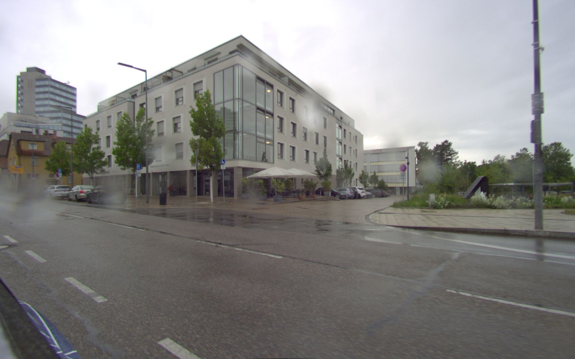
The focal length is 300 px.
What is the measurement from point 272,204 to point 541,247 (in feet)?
56.2

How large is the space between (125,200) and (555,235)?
24867 millimetres

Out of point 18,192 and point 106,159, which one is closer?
point 106,159

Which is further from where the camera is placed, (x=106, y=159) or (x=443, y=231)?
(x=106, y=159)

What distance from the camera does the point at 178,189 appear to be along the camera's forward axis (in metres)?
36.2

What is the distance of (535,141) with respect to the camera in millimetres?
8883

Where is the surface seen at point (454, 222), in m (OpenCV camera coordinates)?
(6.41, 1.60, 11.21)

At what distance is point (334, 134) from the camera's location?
2104 inches

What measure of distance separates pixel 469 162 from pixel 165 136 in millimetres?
54751

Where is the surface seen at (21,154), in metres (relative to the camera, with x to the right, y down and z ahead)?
(-46.68, -4.13, 53.30)

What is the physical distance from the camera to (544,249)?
8.55 metres

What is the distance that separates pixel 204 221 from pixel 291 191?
2152cm

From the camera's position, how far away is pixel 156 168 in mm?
37040

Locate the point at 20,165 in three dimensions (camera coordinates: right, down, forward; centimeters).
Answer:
(-4678, -229, 5327)

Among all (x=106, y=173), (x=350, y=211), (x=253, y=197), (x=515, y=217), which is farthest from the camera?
(x=106, y=173)

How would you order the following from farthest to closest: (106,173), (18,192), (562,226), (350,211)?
(18,192), (106,173), (350,211), (562,226)

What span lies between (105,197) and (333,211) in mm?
16908

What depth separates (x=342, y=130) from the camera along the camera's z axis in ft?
191

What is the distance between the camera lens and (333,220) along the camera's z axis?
513 inches

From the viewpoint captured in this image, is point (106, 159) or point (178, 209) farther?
point (106, 159)

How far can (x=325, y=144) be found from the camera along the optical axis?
1953 inches

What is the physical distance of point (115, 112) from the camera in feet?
147

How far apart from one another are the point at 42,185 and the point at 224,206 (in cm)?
5338
